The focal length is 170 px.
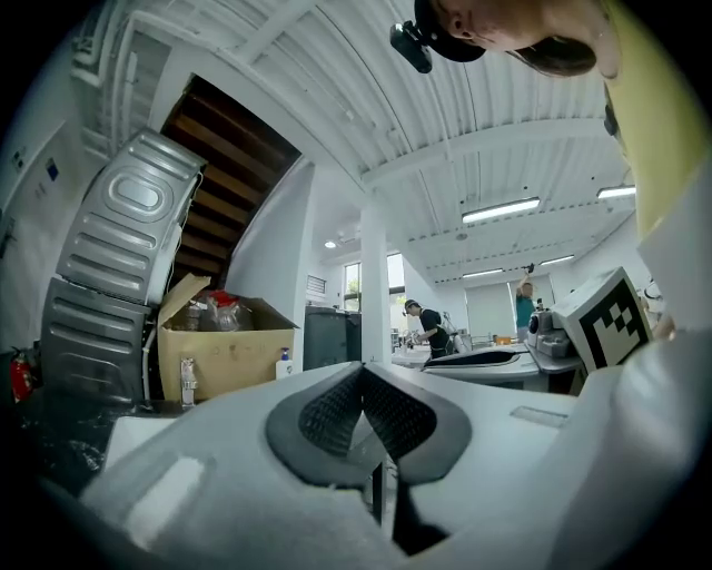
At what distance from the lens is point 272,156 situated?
1.32m

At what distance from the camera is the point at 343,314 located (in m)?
1.59

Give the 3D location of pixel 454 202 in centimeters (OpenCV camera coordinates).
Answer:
(148.5, -124.4, 222.8)

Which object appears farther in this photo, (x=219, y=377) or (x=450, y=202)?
(x=450, y=202)

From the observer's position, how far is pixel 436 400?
0.06m

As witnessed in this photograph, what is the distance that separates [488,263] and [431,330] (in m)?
3.75

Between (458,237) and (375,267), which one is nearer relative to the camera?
(375,267)

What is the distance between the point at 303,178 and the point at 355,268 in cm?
314.4

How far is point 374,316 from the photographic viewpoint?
1.67 meters

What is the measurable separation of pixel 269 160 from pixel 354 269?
339.4 cm

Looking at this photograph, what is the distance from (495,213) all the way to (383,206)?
1538 millimetres

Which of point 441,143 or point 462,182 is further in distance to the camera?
point 462,182

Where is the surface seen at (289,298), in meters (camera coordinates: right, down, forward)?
(-0.465, 0.110, 1.103)

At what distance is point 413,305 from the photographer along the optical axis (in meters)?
2.31

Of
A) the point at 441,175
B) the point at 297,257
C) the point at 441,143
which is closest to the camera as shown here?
the point at 297,257

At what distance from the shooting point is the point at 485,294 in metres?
5.22

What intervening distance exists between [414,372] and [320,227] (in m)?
3.38

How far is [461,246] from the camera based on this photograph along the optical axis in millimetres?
3566

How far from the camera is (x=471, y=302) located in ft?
17.98

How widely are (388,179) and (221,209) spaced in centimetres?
185.6

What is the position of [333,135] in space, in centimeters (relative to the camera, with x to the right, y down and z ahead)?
(-24.0, -144.9, 132.5)

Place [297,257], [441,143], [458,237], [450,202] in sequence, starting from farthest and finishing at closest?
[458,237], [450,202], [441,143], [297,257]

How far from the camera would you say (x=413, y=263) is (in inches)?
152.57
